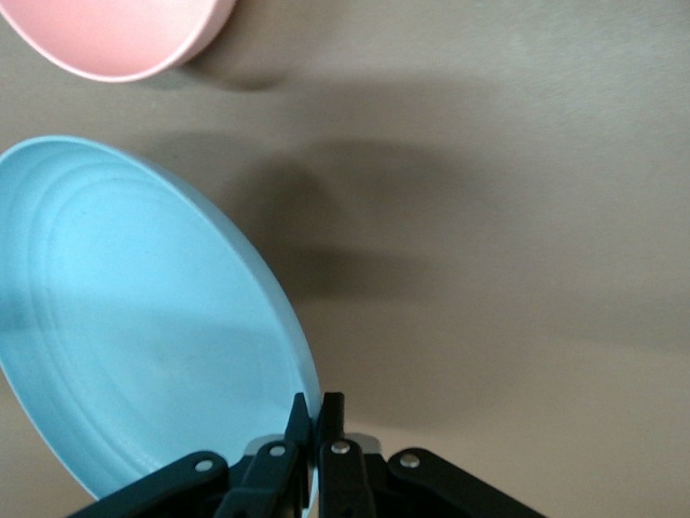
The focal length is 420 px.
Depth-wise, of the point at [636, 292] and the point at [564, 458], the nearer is the point at [636, 292].
